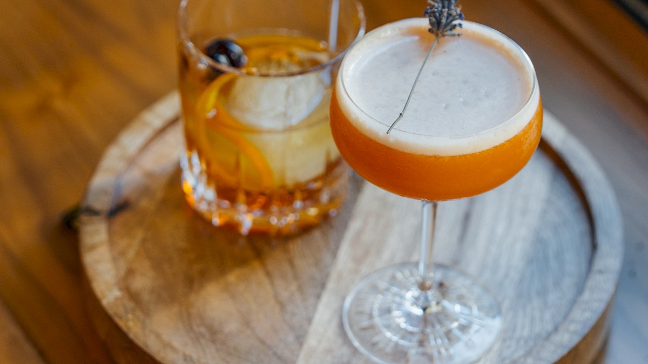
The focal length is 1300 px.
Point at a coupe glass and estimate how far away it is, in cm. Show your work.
Position in the image: (400, 168)
Edges: (421, 360), (426, 21)
Apparent size = √((426 - 421)² + (360 - 21)²) = 339 px
Physical size ≈ 15.7 cm
Depth = focal length · physical size / apparent size = 1300 · 15.7 / 339 = 60.2 cm
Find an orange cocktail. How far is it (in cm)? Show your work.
Position in the image: (449, 146)
Edges: (334, 132), (540, 115)
Apparent size = √((540 - 334)² + (132 - 115)²) = 207 px
Physical size ≈ 9.1 cm
Depth = focal length · physical size / apparent size = 1300 · 9.1 / 207 = 57.1 cm
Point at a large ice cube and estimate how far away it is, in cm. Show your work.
Position in the image: (275, 100)
Edges: (225, 107), (325, 89)
Apparent size = √((325 - 225)² + (107 - 89)²) = 102 px
Physical size ≈ 5.1 cm
Depth = focal length · physical size / apparent size = 1300 · 5.1 / 102 = 65.0 cm
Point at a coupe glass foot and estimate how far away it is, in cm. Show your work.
Position in the image: (421, 317)
Edges: (342, 312), (500, 321)
Apparent size = √((500 - 342)² + (321 - 312)²) = 158 px
Physical size ≈ 7.9 cm
Depth = focal length · physical size / apparent size = 1300 · 7.9 / 158 = 65.0 cm
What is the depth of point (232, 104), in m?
0.657
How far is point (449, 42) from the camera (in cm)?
60.2
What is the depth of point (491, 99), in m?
0.576
